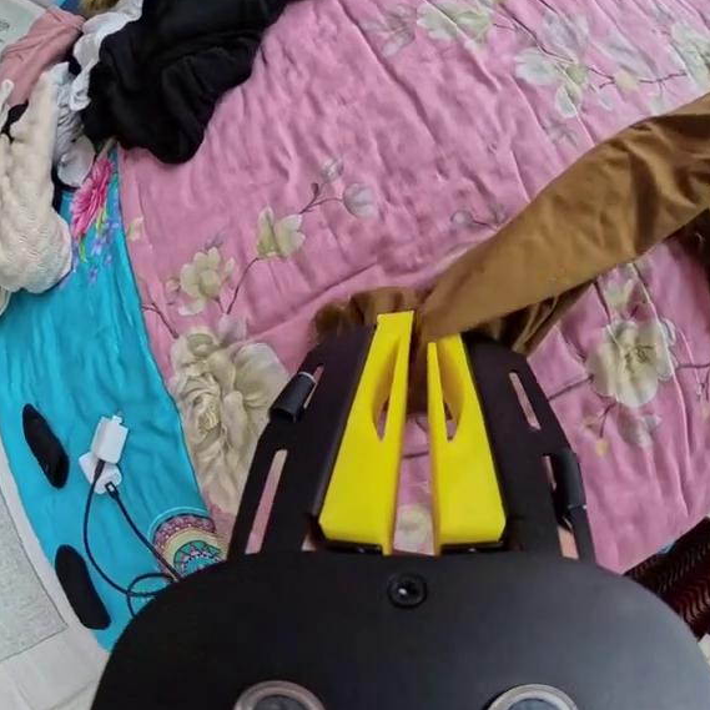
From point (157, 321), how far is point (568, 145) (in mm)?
445

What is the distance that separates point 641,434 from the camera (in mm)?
228

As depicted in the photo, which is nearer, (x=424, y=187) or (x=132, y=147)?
(x=424, y=187)

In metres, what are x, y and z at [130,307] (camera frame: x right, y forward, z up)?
(-0.262, 0.366, 0.047)

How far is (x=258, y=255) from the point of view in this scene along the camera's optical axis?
313mm

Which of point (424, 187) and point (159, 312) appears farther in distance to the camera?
point (159, 312)

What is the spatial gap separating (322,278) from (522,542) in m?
0.27

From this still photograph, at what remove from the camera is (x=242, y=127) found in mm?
316

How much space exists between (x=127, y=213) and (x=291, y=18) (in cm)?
31.4

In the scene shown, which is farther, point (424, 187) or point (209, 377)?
point (209, 377)

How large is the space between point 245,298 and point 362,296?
0.381 ft

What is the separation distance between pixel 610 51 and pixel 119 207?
62.2cm

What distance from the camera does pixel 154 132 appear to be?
33.3cm

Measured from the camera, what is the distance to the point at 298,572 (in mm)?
54

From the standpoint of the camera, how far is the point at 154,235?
352mm

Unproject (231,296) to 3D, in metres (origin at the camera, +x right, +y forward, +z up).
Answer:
(-0.118, 0.324, 0.053)

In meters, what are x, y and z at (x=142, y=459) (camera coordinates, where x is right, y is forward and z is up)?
(-0.249, 0.368, -0.124)

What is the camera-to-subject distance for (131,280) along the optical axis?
36.5 centimetres

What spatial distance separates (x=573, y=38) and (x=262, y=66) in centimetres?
35.6

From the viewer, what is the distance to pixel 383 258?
0.28 m

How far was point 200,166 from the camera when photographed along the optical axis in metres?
0.33
